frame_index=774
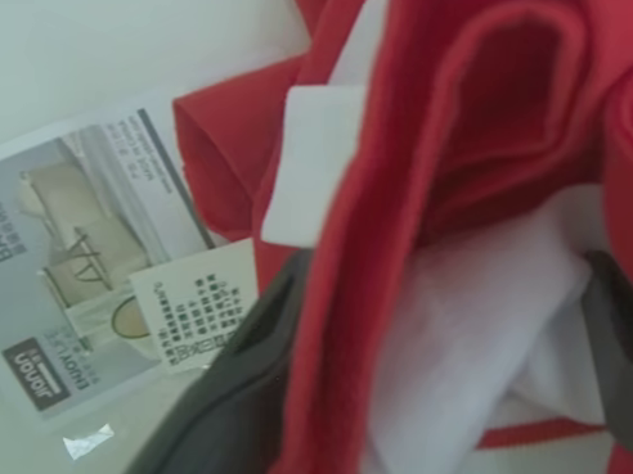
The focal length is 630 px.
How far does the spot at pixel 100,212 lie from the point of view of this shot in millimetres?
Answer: 157
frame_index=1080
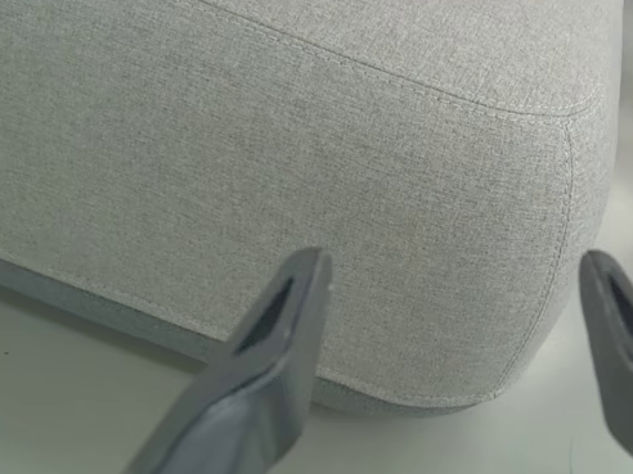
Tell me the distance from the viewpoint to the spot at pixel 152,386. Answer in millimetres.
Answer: 526
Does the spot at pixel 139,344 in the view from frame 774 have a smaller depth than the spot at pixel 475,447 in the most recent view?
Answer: Yes
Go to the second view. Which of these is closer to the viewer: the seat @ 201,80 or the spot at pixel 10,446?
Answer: seat @ 201,80
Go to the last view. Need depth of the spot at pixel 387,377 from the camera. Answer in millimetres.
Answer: 400
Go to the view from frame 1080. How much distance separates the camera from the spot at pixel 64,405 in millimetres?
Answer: 506
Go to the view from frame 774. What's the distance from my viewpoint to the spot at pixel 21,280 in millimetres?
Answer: 154
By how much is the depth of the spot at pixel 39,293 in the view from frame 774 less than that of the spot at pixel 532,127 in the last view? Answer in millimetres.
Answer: 162
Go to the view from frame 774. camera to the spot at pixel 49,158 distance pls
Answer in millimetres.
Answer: 153
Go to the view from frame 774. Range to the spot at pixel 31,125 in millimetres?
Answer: 152
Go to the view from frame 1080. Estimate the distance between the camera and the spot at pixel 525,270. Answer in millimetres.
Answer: 341
